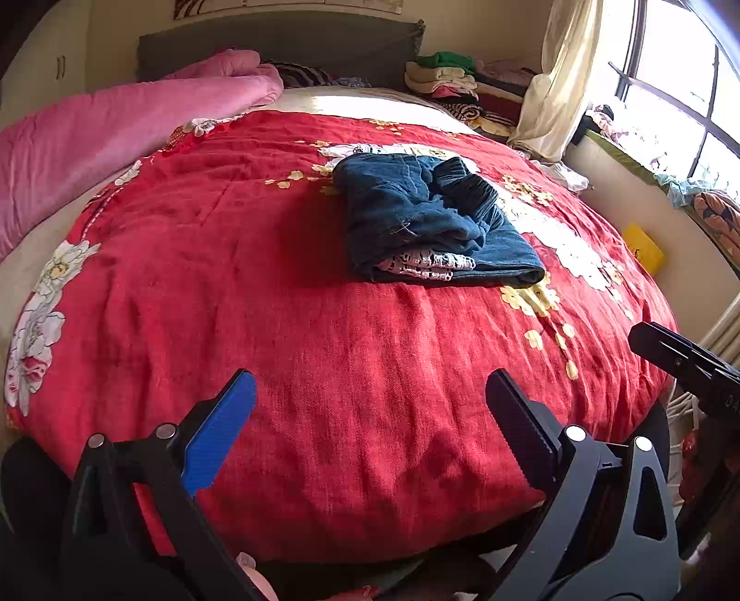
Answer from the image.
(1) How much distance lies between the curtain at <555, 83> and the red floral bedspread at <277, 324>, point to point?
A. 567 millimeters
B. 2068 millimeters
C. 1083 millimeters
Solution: B
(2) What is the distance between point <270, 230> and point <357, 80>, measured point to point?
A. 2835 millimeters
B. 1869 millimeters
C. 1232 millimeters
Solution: B
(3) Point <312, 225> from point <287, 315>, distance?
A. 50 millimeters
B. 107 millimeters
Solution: B
